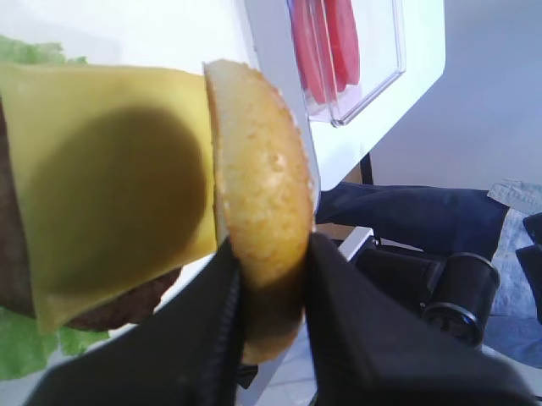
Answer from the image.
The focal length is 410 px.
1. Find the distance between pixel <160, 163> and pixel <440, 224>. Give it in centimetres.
~92.9 cm
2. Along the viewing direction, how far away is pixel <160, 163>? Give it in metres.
It's 0.161 m away.
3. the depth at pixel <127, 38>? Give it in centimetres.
I'd say 19.5 cm.
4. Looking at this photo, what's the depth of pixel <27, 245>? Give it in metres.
Around 0.123 m.
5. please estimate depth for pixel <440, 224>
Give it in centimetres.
About 97.4 cm from the camera.
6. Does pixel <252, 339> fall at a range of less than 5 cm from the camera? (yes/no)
No
